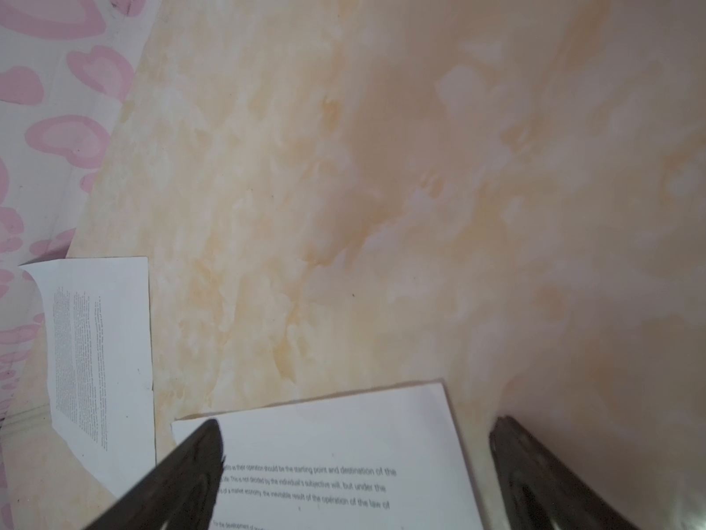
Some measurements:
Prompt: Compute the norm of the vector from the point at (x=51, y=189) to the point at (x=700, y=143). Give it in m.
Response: 0.468m

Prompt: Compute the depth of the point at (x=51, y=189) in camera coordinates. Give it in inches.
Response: 12.3in

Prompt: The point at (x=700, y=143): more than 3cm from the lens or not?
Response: Yes

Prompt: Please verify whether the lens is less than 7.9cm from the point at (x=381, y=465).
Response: No

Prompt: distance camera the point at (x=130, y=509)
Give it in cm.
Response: 6.1cm

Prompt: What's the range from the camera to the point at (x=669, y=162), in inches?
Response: 2.9in

